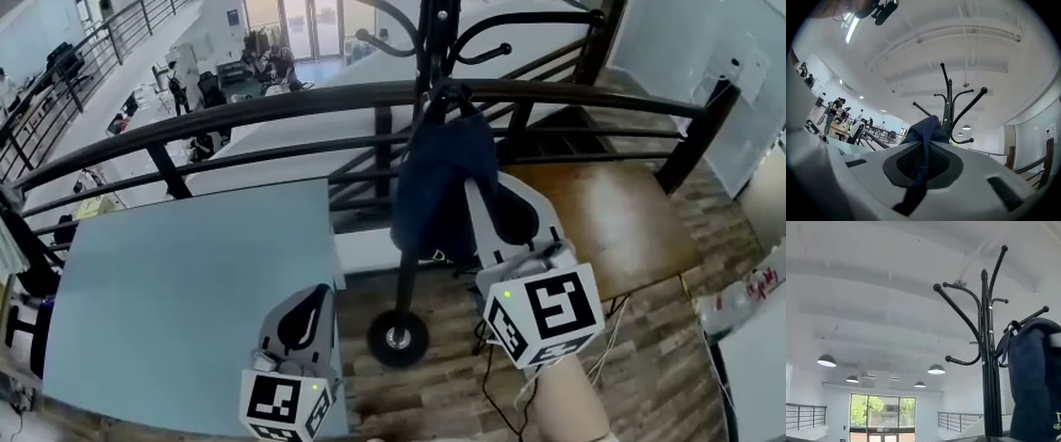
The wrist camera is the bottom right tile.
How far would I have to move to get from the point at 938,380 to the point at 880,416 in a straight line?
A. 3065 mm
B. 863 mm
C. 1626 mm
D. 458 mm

A

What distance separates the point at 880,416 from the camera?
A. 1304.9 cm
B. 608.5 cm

B

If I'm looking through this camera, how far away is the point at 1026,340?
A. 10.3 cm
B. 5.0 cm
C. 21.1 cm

C

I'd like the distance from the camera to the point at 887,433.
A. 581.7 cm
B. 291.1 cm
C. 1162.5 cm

A

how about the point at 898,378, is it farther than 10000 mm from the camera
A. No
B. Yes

A

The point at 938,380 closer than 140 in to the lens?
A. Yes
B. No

B

